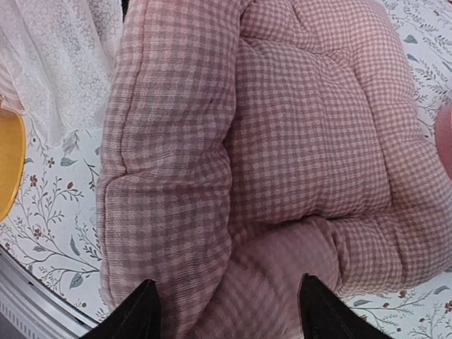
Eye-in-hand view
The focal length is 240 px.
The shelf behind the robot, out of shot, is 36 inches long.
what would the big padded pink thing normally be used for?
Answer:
It's normally used as soft padding to sit or lie on, possibly as a pet bed.
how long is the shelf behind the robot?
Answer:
The shelf behind the robot is 36 inches long.
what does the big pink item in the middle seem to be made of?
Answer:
Padded woven fabric
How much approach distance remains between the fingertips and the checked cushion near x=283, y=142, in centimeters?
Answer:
10.2
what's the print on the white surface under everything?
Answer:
Grey leaves and branches
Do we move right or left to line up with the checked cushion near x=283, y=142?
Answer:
right
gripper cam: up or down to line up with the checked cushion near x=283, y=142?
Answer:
up
